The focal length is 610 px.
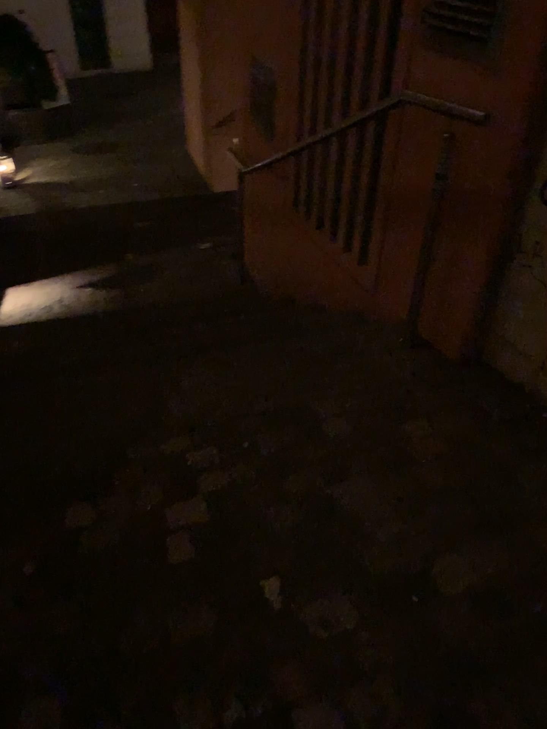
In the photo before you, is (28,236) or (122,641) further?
(28,236)

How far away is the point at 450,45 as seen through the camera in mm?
1964

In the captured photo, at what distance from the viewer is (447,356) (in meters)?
2.21

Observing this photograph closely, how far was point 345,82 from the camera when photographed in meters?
2.46

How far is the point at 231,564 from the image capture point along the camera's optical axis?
4.88 feet

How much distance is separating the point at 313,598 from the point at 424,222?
134cm

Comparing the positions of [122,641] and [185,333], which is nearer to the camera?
[122,641]

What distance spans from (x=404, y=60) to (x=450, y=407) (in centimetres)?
119

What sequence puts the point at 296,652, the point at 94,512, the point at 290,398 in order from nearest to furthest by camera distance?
the point at 296,652 < the point at 94,512 < the point at 290,398

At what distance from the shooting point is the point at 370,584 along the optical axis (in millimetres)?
1429

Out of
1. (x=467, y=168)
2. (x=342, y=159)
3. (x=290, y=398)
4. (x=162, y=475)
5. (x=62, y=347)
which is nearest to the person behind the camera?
(x=162, y=475)

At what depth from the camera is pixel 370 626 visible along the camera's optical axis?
1335 millimetres

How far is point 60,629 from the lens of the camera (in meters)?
1.34

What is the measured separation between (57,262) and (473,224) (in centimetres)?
341

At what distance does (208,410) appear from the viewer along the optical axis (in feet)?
6.58

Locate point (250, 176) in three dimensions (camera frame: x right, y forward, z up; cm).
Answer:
(-12, 331, 98)

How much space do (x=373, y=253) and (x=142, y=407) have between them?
3.78ft

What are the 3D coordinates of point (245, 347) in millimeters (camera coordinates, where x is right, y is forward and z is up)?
(-106, 2357, 36)

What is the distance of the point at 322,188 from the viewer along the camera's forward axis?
288 cm

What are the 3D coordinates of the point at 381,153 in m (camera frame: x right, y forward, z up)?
(0.42, 2.31, 0.77)

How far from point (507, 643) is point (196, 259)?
368 centimetres

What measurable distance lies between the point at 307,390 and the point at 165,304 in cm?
184
